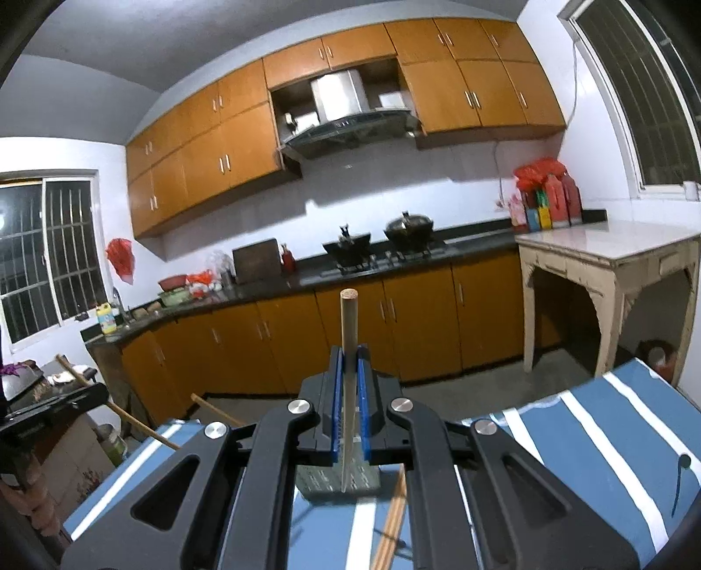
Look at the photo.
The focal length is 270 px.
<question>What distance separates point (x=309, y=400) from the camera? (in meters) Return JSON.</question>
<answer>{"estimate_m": 0.081}</answer>
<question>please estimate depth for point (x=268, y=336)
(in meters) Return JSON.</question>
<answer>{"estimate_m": 1.645}</answer>
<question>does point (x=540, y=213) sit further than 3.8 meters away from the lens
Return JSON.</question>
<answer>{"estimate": false}</answer>
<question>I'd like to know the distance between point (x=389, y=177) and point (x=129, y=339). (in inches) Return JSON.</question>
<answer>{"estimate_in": 84.3}</answer>
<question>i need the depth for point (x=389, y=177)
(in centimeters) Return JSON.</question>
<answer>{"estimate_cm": 187.7}</answer>
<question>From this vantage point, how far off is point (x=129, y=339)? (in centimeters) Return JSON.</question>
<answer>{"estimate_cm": 128.2}</answer>
